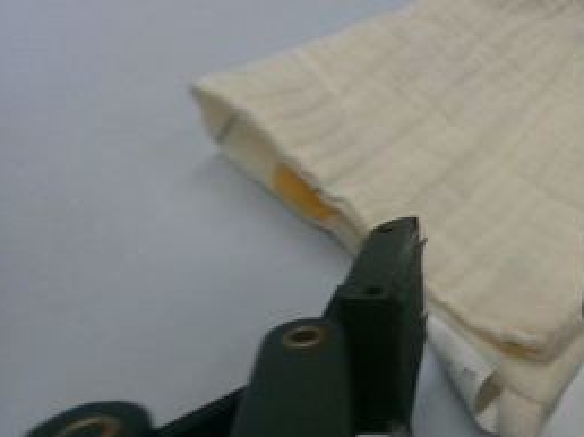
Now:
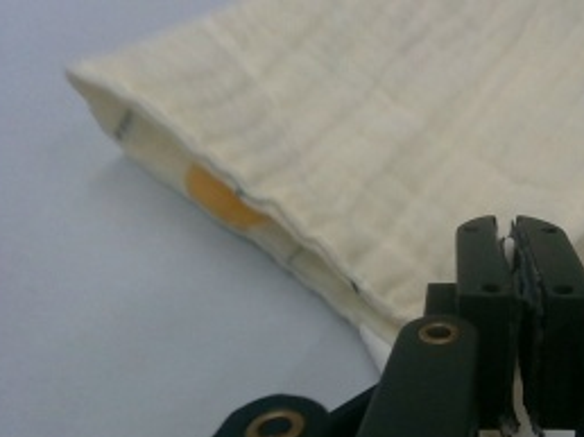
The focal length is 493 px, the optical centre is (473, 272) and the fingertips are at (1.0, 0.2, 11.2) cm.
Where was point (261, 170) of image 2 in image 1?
[336, 172]
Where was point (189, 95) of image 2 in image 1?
[283, 107]
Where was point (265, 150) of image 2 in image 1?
[340, 154]
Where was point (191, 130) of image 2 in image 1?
[283, 136]
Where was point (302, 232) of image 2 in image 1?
[365, 224]
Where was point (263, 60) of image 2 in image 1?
[343, 82]
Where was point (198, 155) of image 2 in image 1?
[287, 157]
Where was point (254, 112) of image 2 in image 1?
[332, 122]
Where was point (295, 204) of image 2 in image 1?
[362, 201]
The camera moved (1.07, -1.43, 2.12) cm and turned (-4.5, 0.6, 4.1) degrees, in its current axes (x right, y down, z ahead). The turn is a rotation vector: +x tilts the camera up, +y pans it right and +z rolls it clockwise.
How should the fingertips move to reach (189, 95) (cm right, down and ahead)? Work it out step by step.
Same point in image 1: (283, 107)
Lens distortion: small
With the camera's turn undone = (283, 107) rotated by (4.5, -0.6, -4.1) degrees = (258, 77)
Disparity in x = 258 - 189 = 69 px
Pixels from centre = 258 - 473 = -215 px
Depth = (focal length * move right - pixels from centre * move ahead) / disparity = (493 * 1.07 - (-215) * 2.12) / 69 = (527.51 - (-455.8)) / 69 = 983.31 / 69 = 14.3 cm
Right of the camera = (x - centre x) * depth / focal length = (189 - 473) * 14.3 / 493 = -8.2 cm
Down from the camera = (y - centre y) * depth / focal length = (95 - 272) * 14.3 / 493 = -5.1 cm
Offset = (right, down, depth) - fingertips = (-8.2, -5.1, 14.3) - (1.0, 0.2, 11.2) = (-9.2, -5.3, 3.1) cm
Between the fingers? no
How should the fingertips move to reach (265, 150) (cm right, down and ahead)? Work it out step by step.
Same point in image 1: (340, 154)
Lens distortion: small
With the camera's turn undone = (340, 154) rotated by (4.5, -0.6, -4.1) degrees = (322, 122)
Disparity in x = 322 - 265 = 57 px
Pixels from centre = 322 - 473 = -151 px
Depth = (focal length * move right - pixels from centre * move ahead) / disparity = (493 * 1.07 - (-151) * 2.12) / 57 = (527.51 - (-320.12)) / 57 = 847.63 / 57 = 14.9 cm
Right of the camera = (x - centre x) * depth / focal length = (265 - 473) * 14.9 / 493 = -6.3 cm
Down from the camera = (y - centre y) * depth / focal length = (150 - 272) * 14.9 / 493 = -3.7 cm
Offset = (right, down, depth) - fingertips = (-6.3, -3.7, 14.9) - (1.0, 0.2, 11.2) = (-7.3, -3.9, 3.7) cm
Between the fingers? no
